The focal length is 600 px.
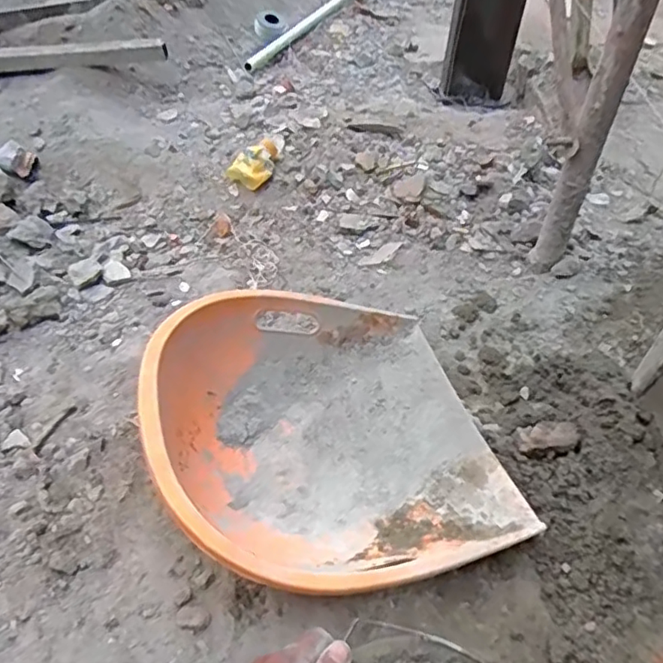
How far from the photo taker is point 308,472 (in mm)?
727

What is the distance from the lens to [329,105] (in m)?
1.394

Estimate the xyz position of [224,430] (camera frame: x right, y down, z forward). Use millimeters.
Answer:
(-135, 125, 755)

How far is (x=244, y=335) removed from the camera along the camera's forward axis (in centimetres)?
78.6

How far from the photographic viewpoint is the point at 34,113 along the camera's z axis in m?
1.252

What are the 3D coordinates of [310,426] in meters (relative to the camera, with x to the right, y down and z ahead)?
(-0.027, 0.122, 0.775)

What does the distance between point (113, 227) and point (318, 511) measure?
27.03 inches

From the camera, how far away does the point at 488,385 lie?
2.822 feet

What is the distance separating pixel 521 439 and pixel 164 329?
461mm

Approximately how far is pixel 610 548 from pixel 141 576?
0.527m

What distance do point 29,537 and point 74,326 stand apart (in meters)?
0.347

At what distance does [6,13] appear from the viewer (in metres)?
1.346

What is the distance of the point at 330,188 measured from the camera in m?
1.157

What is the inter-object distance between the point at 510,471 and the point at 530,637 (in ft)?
0.614

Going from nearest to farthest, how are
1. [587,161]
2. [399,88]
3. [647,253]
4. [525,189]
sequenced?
[587,161], [647,253], [525,189], [399,88]

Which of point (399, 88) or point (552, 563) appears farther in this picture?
point (399, 88)

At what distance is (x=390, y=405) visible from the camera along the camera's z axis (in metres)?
0.800

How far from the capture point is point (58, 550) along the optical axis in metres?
0.662

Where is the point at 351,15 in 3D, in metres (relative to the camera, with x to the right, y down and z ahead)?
(0.061, -0.949, 1.800)

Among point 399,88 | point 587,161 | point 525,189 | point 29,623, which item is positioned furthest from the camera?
point 399,88

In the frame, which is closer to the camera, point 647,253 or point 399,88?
point 647,253

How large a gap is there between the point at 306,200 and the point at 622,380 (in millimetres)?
638

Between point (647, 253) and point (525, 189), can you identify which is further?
point (525, 189)
